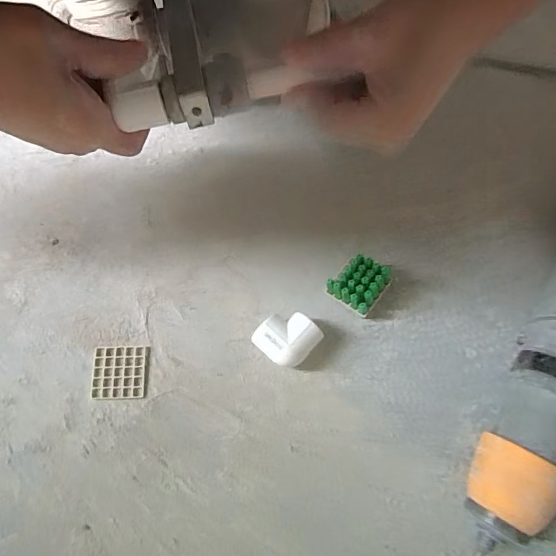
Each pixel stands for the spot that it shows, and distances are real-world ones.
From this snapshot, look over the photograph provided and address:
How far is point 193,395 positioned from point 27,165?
0.265m

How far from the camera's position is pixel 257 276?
370 millimetres

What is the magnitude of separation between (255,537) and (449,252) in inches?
10.97

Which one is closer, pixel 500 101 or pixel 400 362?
pixel 400 362

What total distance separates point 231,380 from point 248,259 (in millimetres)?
105

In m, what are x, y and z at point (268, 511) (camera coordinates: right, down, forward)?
(-0.007, 0.172, 0.313)

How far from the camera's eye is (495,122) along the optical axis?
411mm

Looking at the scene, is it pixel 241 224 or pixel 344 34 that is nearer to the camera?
pixel 344 34

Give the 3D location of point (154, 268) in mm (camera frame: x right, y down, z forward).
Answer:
(-107, -9, 367)

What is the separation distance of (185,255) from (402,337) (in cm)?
19.8

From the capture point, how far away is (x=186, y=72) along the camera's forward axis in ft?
0.912

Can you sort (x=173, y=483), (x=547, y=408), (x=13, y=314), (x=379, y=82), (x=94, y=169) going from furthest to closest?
(x=94, y=169) > (x=13, y=314) > (x=173, y=483) > (x=547, y=408) > (x=379, y=82)

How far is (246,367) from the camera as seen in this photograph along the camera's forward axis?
1.128 ft

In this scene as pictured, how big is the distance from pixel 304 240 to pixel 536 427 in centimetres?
22.3

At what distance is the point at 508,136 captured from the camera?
41.0cm

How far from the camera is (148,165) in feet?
1.303

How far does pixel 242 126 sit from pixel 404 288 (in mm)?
215

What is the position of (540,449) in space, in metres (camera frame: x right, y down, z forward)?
(0.172, 0.112, 0.279)

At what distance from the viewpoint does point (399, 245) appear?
37.6cm

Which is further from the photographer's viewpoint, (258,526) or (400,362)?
(400,362)

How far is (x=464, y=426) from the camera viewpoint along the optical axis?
334mm

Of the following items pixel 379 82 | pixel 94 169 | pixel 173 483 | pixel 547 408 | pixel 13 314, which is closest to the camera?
pixel 379 82

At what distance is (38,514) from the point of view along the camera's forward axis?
0.310m
